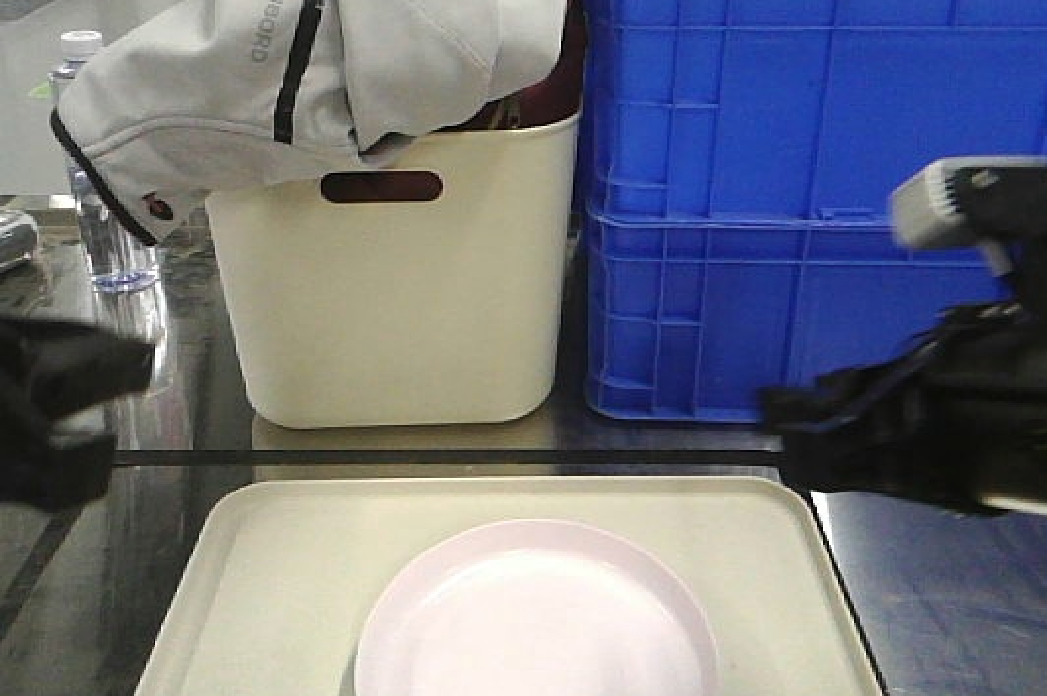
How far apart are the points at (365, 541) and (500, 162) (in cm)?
25.2
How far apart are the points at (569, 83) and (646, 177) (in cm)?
8.0
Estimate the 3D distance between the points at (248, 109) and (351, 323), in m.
0.201
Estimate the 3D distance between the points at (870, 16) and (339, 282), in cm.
37.3
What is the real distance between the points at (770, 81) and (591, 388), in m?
0.266
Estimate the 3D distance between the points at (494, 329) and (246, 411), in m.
0.211
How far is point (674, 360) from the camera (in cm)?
69.0
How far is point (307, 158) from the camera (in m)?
0.506
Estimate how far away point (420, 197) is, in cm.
62.1
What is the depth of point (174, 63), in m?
0.494
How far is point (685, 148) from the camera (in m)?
0.618
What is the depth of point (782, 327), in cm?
67.3
